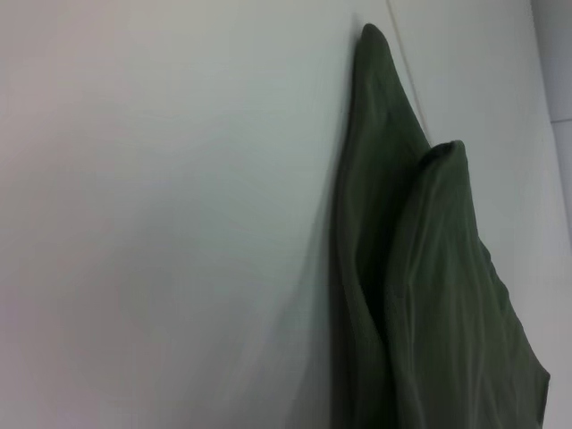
Q1. What depth would a depth sensor at the camera report for pixel (358, 82)? (Unit: cm) Just the number.
A1. 24

Q2. Say the depth of pixel (290, 415). (Unit: cm) Just the number.
A2. 18

Q3. Pixel (354, 301) is how far from the camera? (Unit: cm) Just the number.
A3. 20

Q4. How much more distant from the viewpoint is pixel (568, 51) than pixel (213, 343)? (Unit: cm) Just the number.
A4. 66

Q5. Is distance camera to pixel (231, 23) smaller than 10 cm?
A5. No

Q6. Can you tell how far pixel (95, 270) is from the camera? (Unit: cm) Just the number.
A6. 12

Q7. Find the real distance, not the image one, between pixel (568, 51) and pixel (231, 23). (Unit: cm) Just the number.
A7. 80

